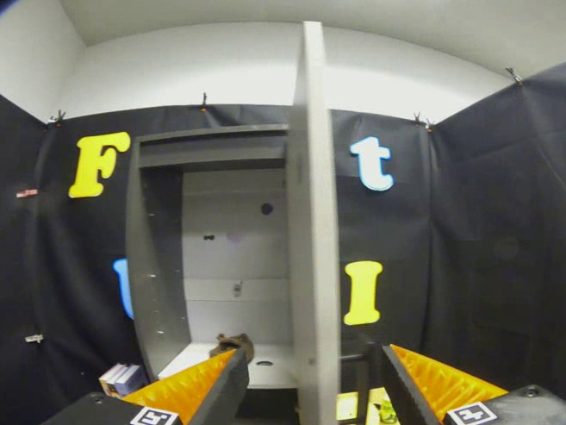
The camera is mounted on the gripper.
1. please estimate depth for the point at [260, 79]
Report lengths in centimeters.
117.6
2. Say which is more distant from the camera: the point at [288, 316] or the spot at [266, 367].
point at [288, 316]
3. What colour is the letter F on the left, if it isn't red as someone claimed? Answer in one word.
Yellow
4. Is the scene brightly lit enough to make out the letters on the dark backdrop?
Yes, the lighting is good enough that the coloured letters stand out clearly.
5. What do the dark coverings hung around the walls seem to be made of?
They seem to be made of black fabric.
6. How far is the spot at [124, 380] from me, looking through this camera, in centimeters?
59.5
